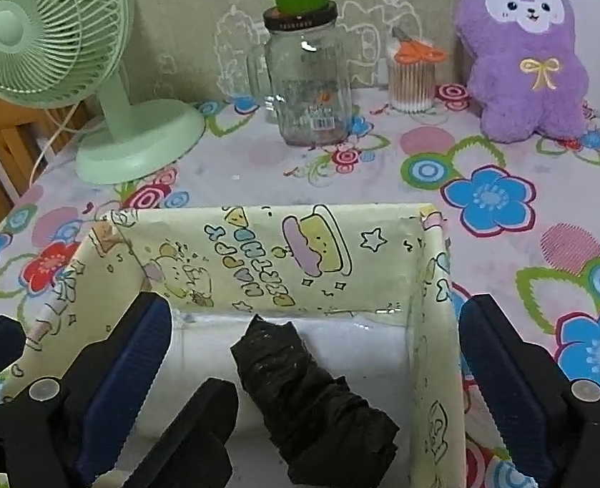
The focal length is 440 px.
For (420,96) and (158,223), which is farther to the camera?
(420,96)

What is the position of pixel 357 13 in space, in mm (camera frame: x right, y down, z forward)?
(69, -278, 479)

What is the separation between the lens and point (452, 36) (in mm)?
479

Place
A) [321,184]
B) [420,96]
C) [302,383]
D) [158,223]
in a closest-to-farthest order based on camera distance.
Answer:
[302,383] < [158,223] < [321,184] < [420,96]

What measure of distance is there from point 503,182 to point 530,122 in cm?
8.1

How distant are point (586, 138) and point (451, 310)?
0.355 meters

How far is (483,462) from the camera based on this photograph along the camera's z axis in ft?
0.676

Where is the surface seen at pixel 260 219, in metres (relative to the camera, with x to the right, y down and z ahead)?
(-0.021, -0.013, 0.234)

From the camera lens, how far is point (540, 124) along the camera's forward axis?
39.0cm

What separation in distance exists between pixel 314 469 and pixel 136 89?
22.53 inches

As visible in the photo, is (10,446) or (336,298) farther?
(336,298)

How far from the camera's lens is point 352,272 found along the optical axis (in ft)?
0.803

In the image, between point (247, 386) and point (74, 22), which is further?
point (74, 22)

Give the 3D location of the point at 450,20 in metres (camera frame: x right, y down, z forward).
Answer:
(0.185, -0.269, 0.466)

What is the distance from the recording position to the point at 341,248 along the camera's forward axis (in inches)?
9.27

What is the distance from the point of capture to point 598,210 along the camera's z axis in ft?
1.043

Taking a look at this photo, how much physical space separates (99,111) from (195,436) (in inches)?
25.40

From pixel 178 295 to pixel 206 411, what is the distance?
189 mm

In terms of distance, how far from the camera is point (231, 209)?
9.29 inches

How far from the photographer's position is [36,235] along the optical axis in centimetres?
41.8

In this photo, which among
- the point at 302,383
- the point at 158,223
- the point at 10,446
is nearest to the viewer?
the point at 10,446

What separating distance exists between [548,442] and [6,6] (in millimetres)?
437

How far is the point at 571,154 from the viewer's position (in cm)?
37.6
